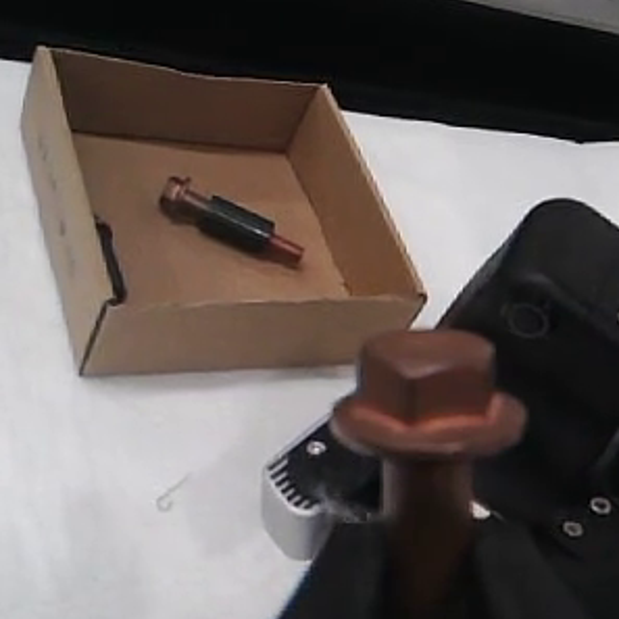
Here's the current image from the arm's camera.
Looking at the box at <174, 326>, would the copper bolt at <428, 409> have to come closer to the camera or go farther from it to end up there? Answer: farther
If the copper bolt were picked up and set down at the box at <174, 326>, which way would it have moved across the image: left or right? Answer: left
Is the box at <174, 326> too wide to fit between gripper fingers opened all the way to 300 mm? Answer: no
